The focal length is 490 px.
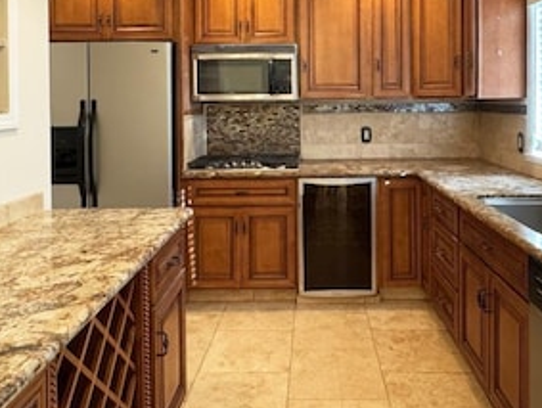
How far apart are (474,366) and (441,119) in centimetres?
203

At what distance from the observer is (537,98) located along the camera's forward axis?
297 cm

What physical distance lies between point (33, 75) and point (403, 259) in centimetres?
254

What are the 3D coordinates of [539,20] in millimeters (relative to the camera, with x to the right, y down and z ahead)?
(1727, -1178, 2862)

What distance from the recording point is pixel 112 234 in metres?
1.89

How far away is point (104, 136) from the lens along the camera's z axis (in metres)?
3.29

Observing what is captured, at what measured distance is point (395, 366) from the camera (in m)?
2.79

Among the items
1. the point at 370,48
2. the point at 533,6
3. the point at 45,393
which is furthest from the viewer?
the point at 370,48

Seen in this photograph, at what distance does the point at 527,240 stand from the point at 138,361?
1.40 m

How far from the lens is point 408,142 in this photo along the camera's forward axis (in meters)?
3.91

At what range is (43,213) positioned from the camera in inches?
89.1

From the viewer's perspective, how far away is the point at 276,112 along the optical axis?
3961 millimetres

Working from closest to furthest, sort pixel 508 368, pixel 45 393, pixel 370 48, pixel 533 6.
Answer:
pixel 45 393
pixel 508 368
pixel 533 6
pixel 370 48

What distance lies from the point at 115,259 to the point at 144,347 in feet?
1.37

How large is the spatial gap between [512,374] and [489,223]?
22.7 inches

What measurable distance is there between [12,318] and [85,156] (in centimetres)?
221

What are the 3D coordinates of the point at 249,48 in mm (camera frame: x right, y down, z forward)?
(-145, -1156, 3505)

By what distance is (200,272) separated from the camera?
3622 millimetres

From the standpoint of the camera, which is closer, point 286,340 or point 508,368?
point 508,368

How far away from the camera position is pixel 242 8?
3.48m

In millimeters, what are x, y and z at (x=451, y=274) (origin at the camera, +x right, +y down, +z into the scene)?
(1023, 371, 2816)

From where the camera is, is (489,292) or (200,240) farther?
(200,240)
